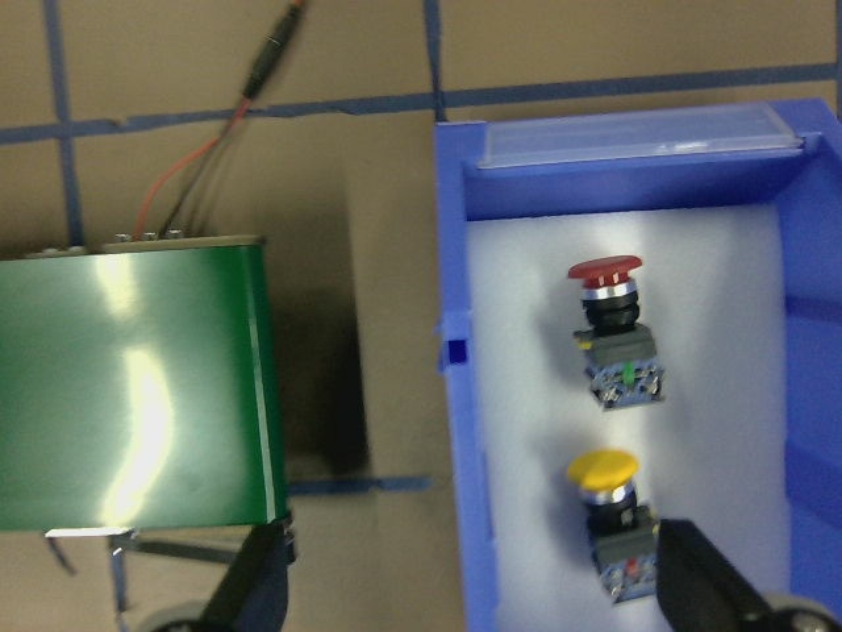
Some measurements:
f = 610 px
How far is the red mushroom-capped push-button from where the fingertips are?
192 millimeters

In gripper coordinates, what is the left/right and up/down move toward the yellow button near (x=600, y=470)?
right: 83 millimeters and down: 44 millimeters

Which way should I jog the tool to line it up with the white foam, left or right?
right

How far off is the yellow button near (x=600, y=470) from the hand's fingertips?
191 millimeters

